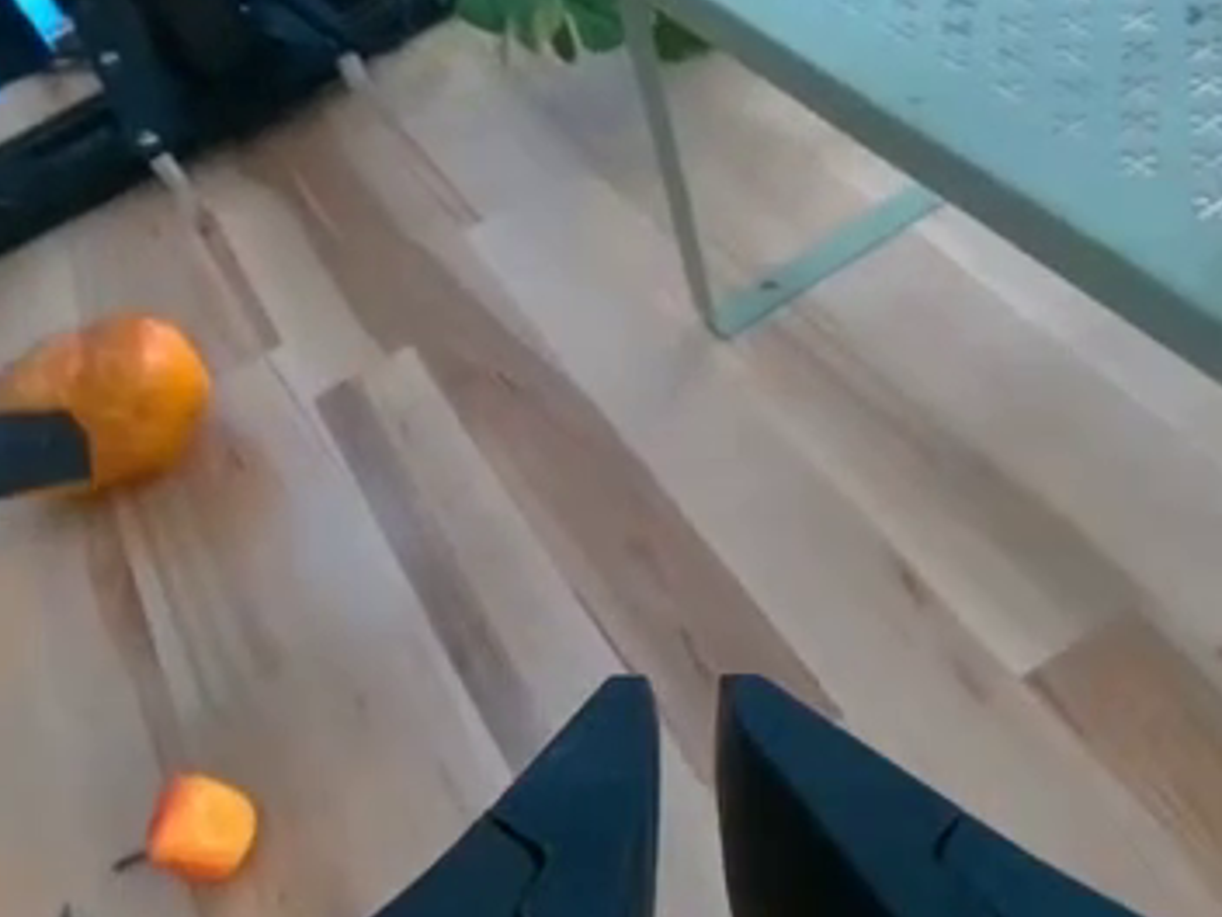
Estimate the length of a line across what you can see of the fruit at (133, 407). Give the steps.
True span ≈ 6.2 cm
Endpoints: (46, 341), (184, 447)
Span in pixels = √((184 - 46)² + (447 - 341)²) = 174 px
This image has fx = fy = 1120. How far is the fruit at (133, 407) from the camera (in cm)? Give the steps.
Depth = focal length · true span / span in pixels = 1120 · 6.2 / 174 = 39.9 cm
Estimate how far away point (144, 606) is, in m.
0.40
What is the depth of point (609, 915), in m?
0.06
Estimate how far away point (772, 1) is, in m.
0.25
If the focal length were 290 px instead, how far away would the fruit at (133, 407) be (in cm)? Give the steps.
Depth = focal length · true span / span in pixels = 290 · 6.2 / 174 = 10.3 cm
